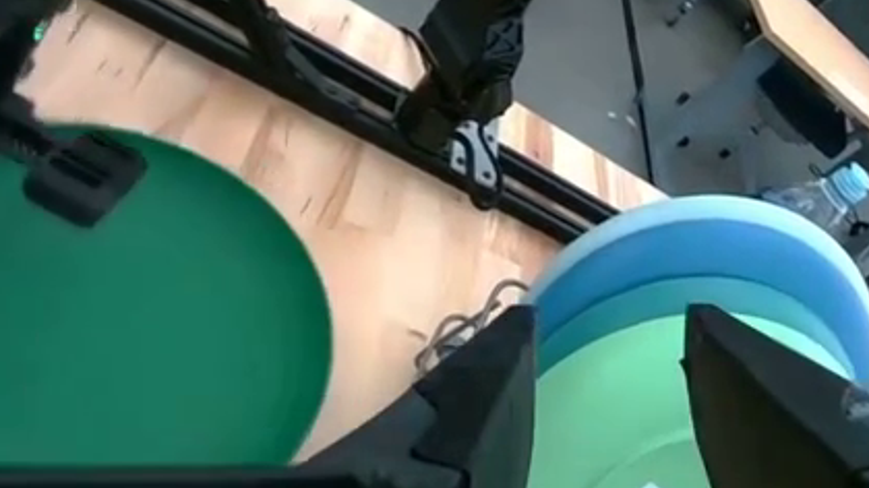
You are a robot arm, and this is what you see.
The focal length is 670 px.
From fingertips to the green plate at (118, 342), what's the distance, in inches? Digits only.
15.0
